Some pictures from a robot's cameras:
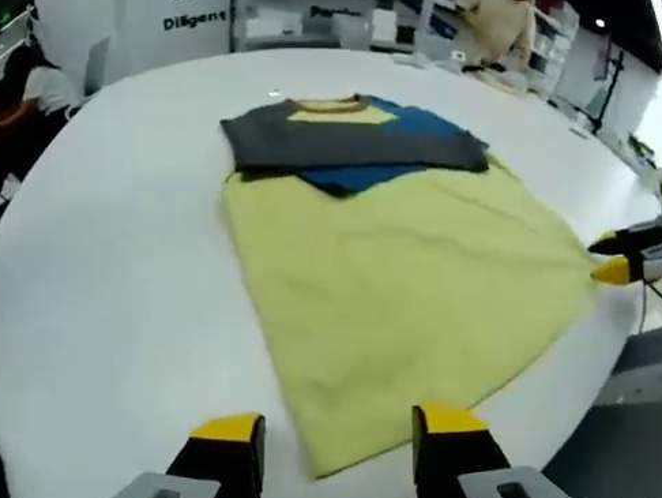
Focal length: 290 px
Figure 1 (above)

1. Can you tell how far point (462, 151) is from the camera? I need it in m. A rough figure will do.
0.34 m
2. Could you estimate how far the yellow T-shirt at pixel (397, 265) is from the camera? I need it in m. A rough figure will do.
0.20 m
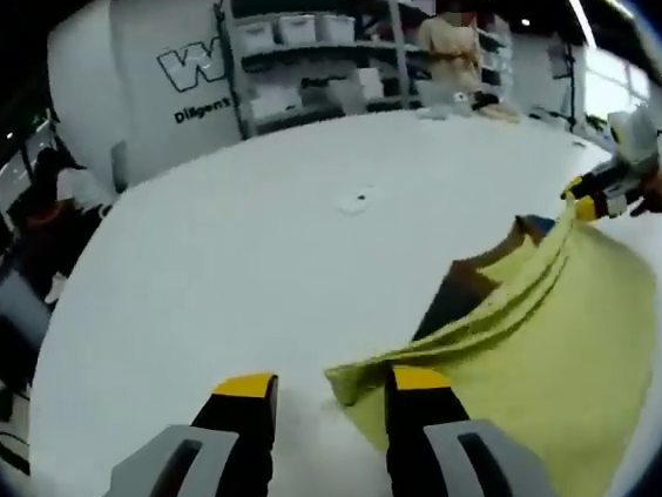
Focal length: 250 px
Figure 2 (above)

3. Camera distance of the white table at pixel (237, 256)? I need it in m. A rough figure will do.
0.24 m
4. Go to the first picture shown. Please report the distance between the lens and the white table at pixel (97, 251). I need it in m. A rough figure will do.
0.18 m
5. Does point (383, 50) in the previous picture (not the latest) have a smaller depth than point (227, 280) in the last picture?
nope
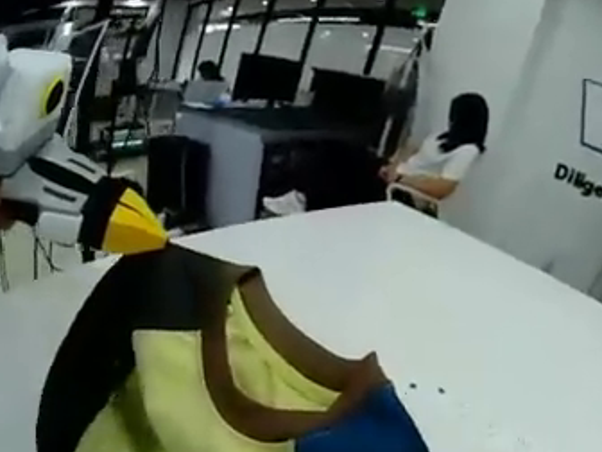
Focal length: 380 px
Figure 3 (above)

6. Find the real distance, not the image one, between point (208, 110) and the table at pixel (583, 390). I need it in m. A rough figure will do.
2.68 m
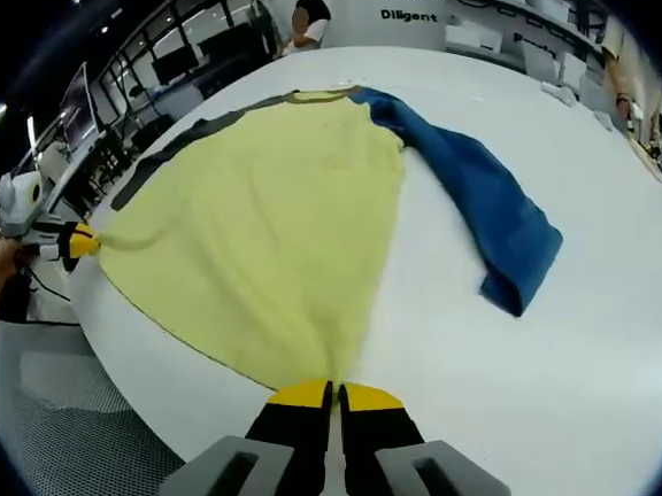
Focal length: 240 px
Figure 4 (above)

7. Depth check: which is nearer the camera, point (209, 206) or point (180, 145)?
point (209, 206)
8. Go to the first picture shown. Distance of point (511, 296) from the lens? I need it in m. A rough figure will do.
0.19 m
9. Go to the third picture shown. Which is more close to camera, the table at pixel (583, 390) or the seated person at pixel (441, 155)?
the table
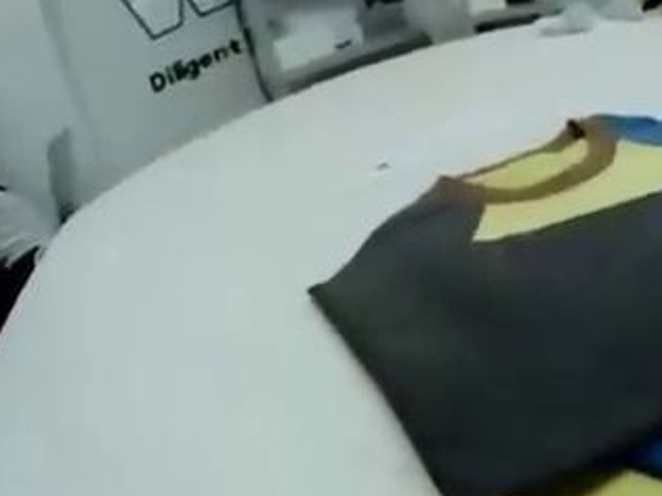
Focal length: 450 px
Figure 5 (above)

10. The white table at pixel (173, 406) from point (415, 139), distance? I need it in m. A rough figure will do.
0.30 m
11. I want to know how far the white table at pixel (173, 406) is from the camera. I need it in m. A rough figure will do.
0.21 m
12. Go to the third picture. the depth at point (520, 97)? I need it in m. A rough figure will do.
2.07 m
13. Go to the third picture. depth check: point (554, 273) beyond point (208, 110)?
nope
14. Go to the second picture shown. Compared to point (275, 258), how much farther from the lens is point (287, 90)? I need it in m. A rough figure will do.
1.60 m
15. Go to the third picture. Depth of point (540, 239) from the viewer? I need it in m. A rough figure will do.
2.15 m
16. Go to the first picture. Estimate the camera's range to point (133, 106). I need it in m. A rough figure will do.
0.43 m
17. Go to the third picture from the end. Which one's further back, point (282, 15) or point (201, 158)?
point (282, 15)
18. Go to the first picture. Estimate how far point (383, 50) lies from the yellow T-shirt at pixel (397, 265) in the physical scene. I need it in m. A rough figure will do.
2.60 m
